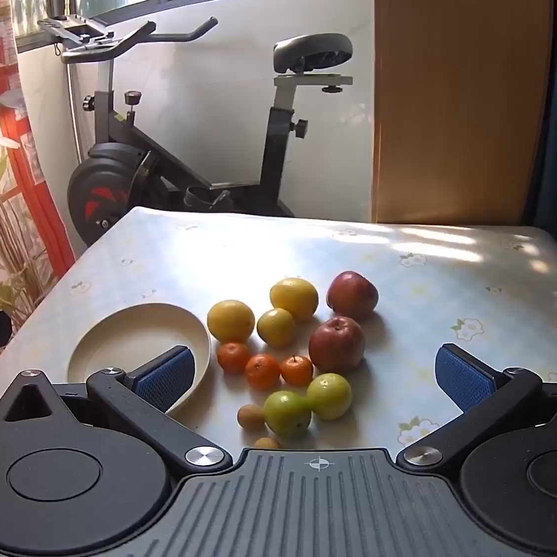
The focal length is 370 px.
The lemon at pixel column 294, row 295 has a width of 0.060 metres.
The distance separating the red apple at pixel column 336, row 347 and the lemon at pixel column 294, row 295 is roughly 0.098 metres.
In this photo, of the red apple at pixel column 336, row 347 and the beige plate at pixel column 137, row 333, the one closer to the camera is the red apple.
